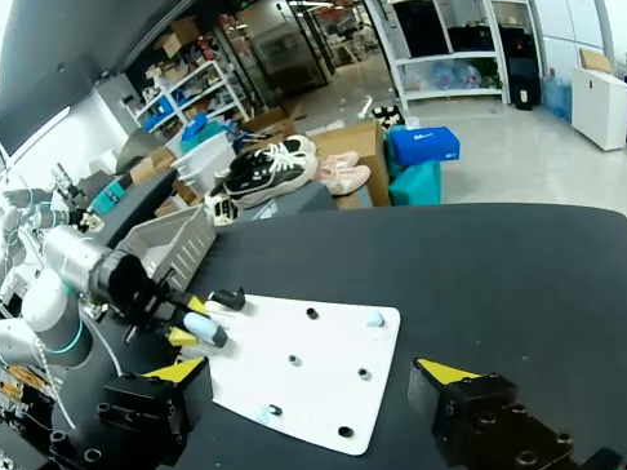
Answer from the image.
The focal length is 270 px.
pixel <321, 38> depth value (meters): 4.38
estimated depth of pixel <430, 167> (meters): 1.21
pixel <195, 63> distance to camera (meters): 2.88
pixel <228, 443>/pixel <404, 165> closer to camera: pixel <228, 443>
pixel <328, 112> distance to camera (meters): 3.42
